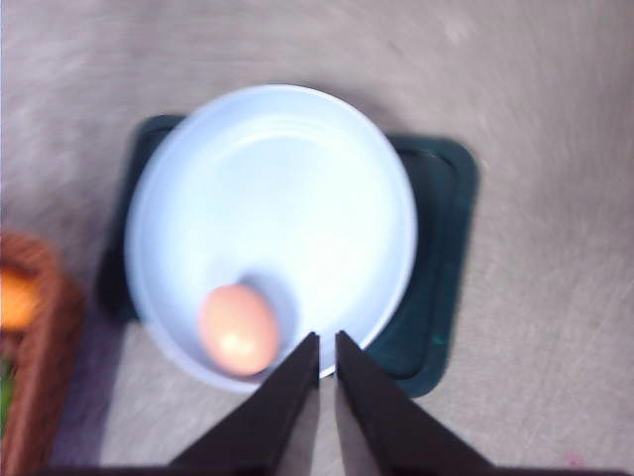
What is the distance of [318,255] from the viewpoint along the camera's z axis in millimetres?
298

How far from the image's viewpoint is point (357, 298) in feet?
0.926

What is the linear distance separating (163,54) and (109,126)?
0.076 meters

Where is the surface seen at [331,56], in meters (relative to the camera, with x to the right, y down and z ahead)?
(0.004, -0.131, 0.327)

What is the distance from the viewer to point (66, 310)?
0.327m

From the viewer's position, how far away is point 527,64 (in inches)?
11.18

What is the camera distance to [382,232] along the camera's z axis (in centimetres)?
27.9

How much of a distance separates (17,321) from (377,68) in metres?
0.317

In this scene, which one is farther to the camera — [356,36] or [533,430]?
[356,36]

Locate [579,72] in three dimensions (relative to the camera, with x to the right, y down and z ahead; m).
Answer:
(0.154, -0.100, 0.274)

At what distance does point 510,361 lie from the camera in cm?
26.1

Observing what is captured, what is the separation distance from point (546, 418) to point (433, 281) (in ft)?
0.317

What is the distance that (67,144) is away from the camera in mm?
391

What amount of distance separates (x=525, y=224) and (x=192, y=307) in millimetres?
225

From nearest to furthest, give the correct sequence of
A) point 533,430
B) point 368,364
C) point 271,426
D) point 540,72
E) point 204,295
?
1. point 271,426
2. point 368,364
3. point 533,430
4. point 540,72
5. point 204,295

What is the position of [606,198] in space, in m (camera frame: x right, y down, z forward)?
(0.162, -0.022, 0.259)

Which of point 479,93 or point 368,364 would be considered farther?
point 479,93

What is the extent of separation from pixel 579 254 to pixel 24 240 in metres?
0.354

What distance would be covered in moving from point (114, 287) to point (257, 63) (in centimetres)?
20.3

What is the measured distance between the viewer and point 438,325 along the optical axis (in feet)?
0.877

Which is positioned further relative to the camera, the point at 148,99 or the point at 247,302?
the point at 148,99

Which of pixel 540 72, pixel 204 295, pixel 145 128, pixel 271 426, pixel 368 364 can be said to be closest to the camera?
pixel 271 426

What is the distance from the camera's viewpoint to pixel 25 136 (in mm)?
408
